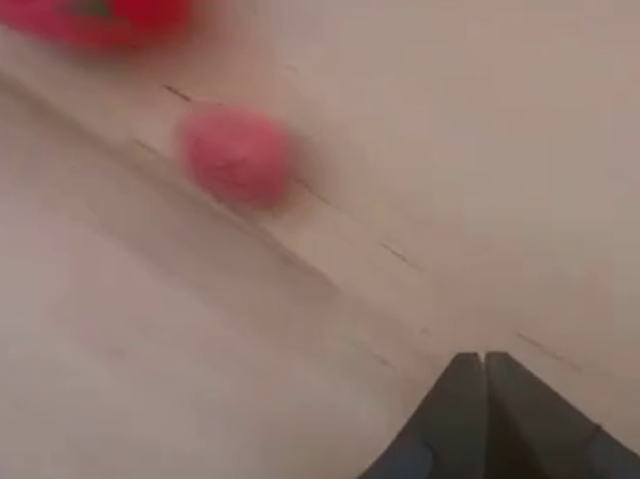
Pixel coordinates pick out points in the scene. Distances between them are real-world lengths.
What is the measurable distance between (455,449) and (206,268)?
10.6cm

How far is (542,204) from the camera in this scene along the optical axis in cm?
14.7

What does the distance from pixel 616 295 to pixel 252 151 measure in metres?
0.094

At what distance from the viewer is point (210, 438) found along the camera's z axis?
151 millimetres

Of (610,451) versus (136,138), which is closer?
(610,451)

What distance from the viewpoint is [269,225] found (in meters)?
0.162

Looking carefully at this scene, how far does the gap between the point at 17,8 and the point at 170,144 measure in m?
0.044

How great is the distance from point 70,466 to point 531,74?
0.151m

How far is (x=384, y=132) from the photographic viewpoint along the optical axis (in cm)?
16.1

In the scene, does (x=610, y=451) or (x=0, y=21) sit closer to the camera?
(x=610, y=451)

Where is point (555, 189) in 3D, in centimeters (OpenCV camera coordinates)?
(5.9, -1.3, 14.7)

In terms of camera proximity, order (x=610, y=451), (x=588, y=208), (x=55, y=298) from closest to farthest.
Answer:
(x=610, y=451) → (x=588, y=208) → (x=55, y=298)

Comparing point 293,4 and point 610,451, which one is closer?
point 610,451

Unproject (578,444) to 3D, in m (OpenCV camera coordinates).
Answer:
(0.030, 0.024, 0.066)

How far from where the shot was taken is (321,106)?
167mm

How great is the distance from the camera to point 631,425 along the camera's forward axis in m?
0.129

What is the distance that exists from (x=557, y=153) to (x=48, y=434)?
0.472 ft

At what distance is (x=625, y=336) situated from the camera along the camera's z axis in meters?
0.135

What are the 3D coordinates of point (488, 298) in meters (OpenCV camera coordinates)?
(0.041, 0.014, 0.144)

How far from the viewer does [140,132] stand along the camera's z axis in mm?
177

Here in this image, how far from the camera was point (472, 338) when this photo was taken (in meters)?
0.143

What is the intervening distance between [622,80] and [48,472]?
0.569 feet

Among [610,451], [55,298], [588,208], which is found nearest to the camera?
[610,451]
